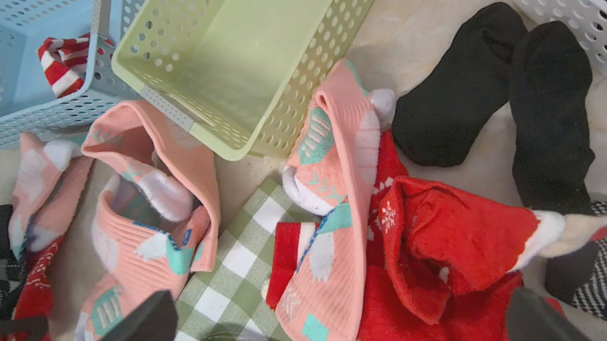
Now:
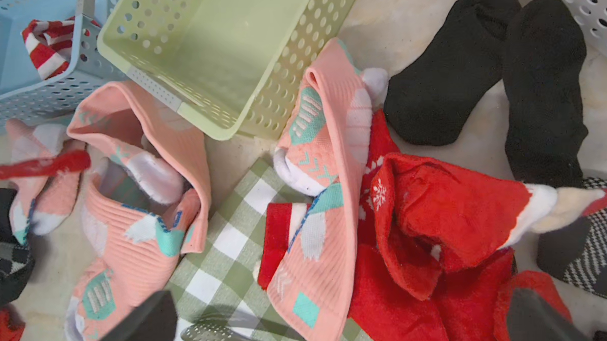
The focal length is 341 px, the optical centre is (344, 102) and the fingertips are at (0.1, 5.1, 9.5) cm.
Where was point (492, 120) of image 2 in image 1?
[499, 142]
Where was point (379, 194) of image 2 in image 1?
[388, 216]
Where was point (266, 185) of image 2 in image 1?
[275, 204]
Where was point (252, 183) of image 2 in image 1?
[261, 201]
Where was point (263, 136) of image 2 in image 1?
[272, 155]
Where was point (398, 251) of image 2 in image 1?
[407, 273]
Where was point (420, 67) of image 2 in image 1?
[428, 88]
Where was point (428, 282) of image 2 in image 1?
[436, 305]
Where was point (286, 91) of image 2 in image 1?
[295, 111]
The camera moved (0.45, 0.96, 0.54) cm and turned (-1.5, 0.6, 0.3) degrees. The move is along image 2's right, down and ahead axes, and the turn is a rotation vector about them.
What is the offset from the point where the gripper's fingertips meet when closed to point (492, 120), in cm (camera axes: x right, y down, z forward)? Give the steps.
In image 1: (499, 142)
Lens distortion: small, but non-square pixels can throw off triangulation
Estimated depth ≈ 29.0 cm
Right of the camera = (x - centre x) · depth / focal length = (492 - 344) · 29.0 / 341 = 12.6 cm
Down from the camera = (y - centre y) · depth / focal length = (120 - 102) · 29.0 / 341 = 1.5 cm
Offset = (right, down, depth) - fingertips = (12.6, 1.5, 29.0) - (0.1, 5.1, 9.5) = (12.5, -3.6, 19.5) cm
Is that point where the fingertips would close? no
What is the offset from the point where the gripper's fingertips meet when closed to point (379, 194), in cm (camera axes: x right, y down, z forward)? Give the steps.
In image 1: (388, 216)
Lens distortion: small, but non-square pixels can throw off triangulation
Estimated depth ≈ 24.4 cm
Right of the camera ≈ 2.6 cm
Down from the camera ≈ 6.1 cm
Offset = (right, down, depth) - fingertips = (2.6, 6.1, 24.4) - (0.1, 5.1, 9.5) = (2.5, 1.0, 14.9) cm
Is that point where the fingertips would close? no
